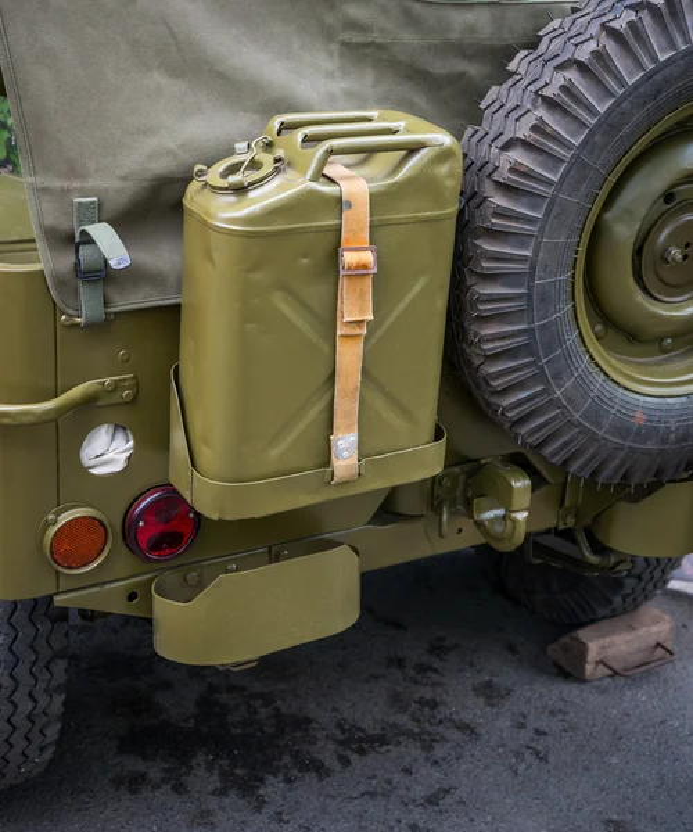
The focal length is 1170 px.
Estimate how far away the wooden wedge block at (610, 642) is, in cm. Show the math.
Endpoints: (554, 663), (673, 622)
True size ≈ 37.2 cm
Size in the image = √((673 - 554)² + (663 - 622)²) = 126 px
Depth = focal length · true size / size in the image = 1170 · 37.2 / 126 = 345.4 cm
